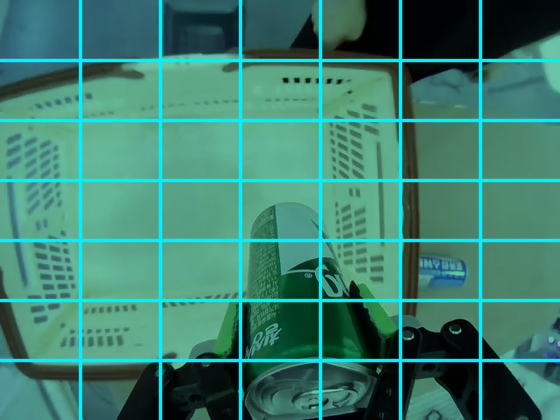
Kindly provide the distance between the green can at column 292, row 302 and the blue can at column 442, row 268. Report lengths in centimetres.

47.0 cm

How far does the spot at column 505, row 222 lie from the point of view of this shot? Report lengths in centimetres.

57.4 cm

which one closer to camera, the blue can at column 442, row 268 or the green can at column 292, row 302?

the green can

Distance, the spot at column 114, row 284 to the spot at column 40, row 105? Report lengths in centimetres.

26.4 cm

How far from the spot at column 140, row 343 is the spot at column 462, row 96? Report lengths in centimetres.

166.4 cm

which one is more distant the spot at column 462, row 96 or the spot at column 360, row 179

the spot at column 462, row 96

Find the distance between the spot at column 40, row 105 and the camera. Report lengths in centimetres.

21.9 cm

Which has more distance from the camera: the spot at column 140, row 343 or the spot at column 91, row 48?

the spot at column 91, row 48

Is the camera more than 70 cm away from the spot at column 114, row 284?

no

